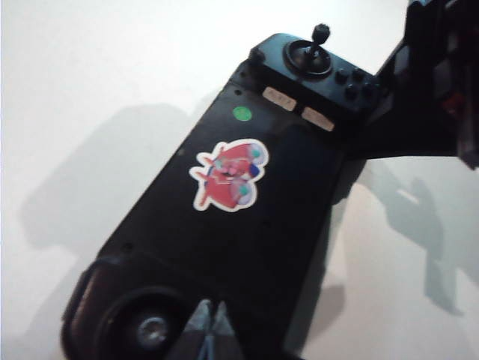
<question>Hey, how wide's the red cartoon sticker? Tell me briefly.</question>
<answer>About 35 millimetres across.</answer>
<question>The red cartoon sticker — depth? Tell me briefly.</question>
<answer>Somewhere near 161 millimetres.</answer>
<question>I'd like the distance from the camera to the ribbed grey cap. Tell me briefly.</question>
<answer>Around 186 millimetres.</answer>
